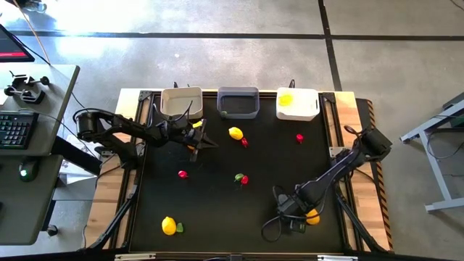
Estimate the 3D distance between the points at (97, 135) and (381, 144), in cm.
82.8
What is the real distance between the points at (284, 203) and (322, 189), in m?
0.141
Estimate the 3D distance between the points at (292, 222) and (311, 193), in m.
0.186
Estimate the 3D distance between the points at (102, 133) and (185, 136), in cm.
30.3
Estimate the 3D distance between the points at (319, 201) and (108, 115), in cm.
71.5
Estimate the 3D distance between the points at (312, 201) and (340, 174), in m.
0.121
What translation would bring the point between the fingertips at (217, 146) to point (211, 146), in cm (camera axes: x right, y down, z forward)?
-2.6, -0.1, -1.9
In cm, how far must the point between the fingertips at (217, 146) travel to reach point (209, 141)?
4.5
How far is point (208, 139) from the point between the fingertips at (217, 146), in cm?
5.0
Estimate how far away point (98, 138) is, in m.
0.701
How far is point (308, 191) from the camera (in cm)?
72.5
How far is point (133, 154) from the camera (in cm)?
90.1
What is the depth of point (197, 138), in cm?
87.4
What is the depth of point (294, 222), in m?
0.839
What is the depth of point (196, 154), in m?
0.906
